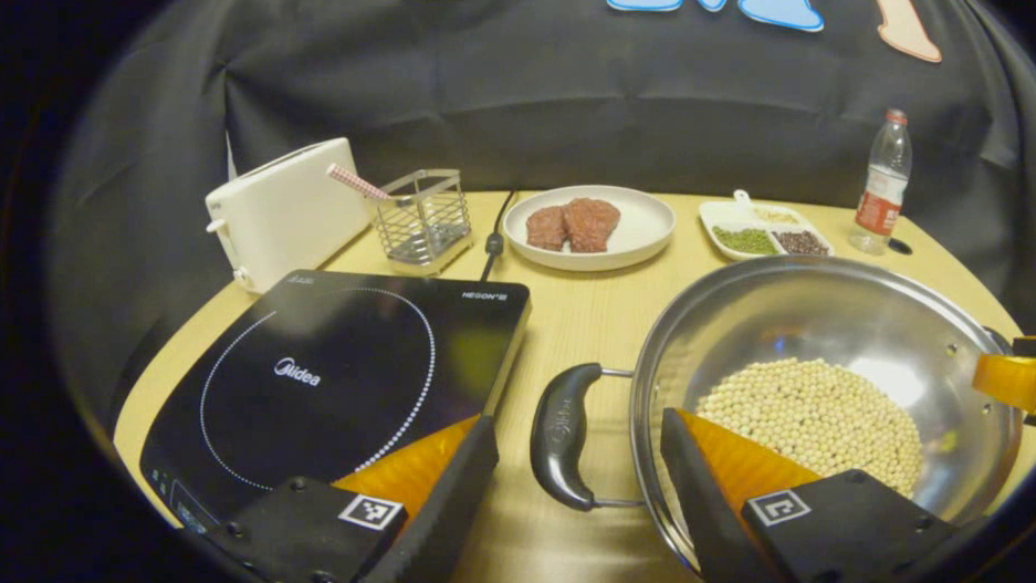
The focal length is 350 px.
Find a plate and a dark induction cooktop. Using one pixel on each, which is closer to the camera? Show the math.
Plate: pixel (641, 233), depth ~ 42.5 cm
Dark induction cooktop: pixel (362, 358), depth ~ 19.8 cm
Compare the depths: 19.8 < 42.5
Closer to the camera: dark induction cooktop
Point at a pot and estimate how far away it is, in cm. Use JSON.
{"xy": [784, 305], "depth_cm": 22.7}
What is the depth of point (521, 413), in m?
0.224
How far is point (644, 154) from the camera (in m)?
0.513
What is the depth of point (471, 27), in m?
0.426
